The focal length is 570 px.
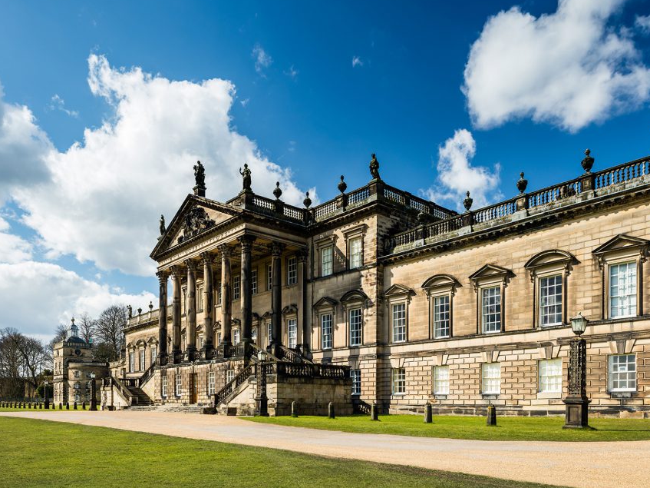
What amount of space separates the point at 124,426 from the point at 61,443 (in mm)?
7252

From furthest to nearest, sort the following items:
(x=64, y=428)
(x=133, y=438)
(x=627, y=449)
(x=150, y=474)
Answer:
1. (x=64, y=428)
2. (x=133, y=438)
3. (x=627, y=449)
4. (x=150, y=474)

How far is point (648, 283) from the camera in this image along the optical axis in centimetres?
2485

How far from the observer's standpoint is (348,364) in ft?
125

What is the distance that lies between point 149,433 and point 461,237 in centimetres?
2046

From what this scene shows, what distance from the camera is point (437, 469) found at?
11038mm

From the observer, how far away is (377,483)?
371 inches

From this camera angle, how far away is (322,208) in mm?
42305

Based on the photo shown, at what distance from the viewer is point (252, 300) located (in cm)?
4664

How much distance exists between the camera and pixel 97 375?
76.7m

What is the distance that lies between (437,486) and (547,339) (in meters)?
21.2

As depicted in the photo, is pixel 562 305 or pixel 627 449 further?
pixel 562 305

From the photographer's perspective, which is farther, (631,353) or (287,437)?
(631,353)

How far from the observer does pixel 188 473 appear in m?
10.4

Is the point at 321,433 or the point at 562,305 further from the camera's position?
the point at 562,305

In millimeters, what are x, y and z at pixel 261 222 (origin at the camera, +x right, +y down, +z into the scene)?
(-4496, -1507, 40224)

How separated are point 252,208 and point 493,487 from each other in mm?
32724

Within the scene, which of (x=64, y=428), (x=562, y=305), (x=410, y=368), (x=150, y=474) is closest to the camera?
(x=150, y=474)

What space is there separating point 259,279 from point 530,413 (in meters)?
24.4

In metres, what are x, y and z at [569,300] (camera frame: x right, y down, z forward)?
(11.62, 2.67, 27.69)

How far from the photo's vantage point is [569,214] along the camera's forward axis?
28.0m

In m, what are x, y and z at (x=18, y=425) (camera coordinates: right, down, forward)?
(-13.02, 7.70, 23.84)

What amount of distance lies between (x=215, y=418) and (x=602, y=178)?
22210 mm
